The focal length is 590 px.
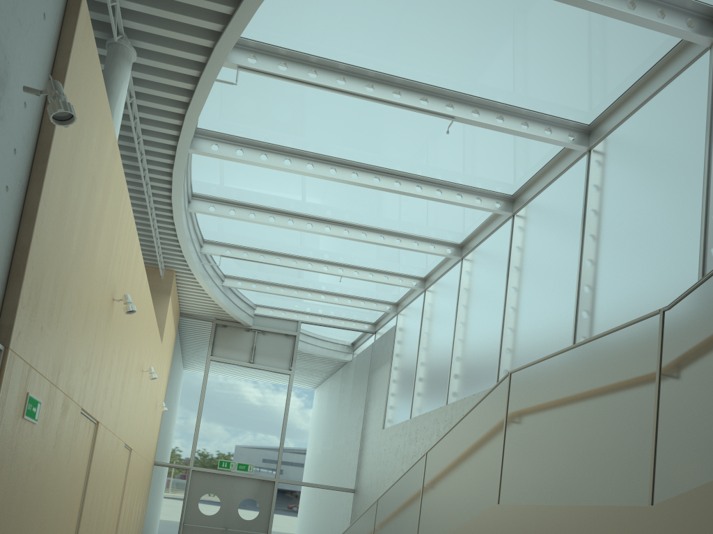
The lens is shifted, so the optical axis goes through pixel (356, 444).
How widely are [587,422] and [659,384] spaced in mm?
565

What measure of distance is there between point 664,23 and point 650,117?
0.96 meters

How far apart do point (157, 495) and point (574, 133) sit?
10.6 m

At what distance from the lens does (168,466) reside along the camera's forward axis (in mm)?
13383

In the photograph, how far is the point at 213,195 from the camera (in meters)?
8.91

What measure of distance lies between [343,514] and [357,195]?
784 cm

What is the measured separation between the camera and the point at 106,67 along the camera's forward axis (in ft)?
16.5

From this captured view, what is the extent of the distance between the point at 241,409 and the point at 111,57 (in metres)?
9.27

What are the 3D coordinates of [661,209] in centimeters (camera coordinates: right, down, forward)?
(282, -217, 546)

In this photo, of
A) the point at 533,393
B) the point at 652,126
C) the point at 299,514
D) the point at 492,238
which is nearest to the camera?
the point at 533,393

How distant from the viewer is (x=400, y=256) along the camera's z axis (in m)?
10.7

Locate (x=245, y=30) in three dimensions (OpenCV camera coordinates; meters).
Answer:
(-1.05, -3.92, 5.61)

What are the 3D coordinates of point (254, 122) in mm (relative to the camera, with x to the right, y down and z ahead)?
(-1214, -3826, 7038)

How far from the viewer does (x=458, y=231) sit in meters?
9.57

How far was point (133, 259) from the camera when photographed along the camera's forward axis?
6.25m

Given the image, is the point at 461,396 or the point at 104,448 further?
the point at 461,396

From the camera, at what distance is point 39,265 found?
3271 millimetres

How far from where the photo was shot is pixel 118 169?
15.9ft

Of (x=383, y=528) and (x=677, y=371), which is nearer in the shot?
(x=677, y=371)

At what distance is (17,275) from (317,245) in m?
7.97

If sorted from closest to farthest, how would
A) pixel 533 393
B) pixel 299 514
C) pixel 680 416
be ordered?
pixel 680 416
pixel 533 393
pixel 299 514

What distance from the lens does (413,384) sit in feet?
37.6

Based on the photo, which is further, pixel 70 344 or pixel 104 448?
pixel 104 448
